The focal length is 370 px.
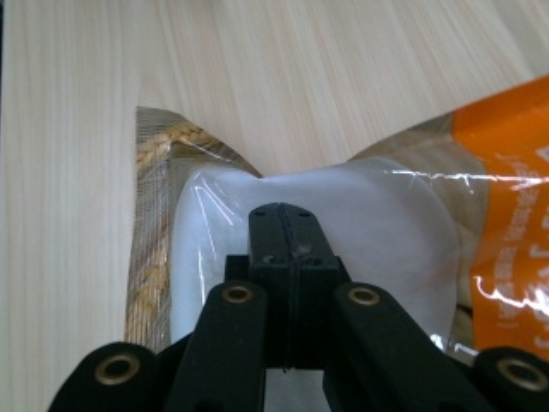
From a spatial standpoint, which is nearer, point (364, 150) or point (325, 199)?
point (325, 199)

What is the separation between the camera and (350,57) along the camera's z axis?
16.7 cm

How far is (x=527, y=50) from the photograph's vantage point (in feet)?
0.555

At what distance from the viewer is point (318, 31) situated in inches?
6.77

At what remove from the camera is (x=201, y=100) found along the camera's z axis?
15.9 centimetres

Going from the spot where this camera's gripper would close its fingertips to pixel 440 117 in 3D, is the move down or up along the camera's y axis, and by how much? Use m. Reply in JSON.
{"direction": "up", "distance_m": 0.040}

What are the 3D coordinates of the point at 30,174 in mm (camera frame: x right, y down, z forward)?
(-101, -13, 145)

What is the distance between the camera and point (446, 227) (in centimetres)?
12.1

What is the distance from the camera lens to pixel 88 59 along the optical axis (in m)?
0.166

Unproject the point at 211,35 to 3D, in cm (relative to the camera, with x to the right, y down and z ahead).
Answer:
(-2.9, -7.9, 17.1)

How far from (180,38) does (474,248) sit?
0.147 meters

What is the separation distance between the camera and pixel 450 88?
0.532ft

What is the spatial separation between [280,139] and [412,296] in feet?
0.251

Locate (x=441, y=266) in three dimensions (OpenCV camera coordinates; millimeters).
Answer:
(50, 18, 117)

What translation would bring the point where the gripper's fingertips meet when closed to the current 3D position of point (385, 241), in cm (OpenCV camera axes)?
(3.5, 0.4, 0.6)

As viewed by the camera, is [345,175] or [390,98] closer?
[345,175]

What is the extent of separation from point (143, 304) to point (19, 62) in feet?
0.432

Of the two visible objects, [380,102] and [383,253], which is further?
[380,102]

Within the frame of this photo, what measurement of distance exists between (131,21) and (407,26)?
129 millimetres

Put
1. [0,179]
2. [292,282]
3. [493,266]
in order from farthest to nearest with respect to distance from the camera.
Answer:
[0,179] → [493,266] → [292,282]

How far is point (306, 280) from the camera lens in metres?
0.075

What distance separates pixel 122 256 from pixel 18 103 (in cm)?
9.0

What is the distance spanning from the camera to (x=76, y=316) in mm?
127

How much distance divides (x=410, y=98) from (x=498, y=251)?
0.073 meters

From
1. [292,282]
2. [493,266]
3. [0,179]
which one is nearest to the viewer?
[292,282]

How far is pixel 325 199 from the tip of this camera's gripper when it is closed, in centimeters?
2.2

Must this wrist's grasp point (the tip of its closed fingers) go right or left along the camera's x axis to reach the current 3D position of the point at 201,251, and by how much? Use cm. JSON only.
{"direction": "left", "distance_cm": 2.1}
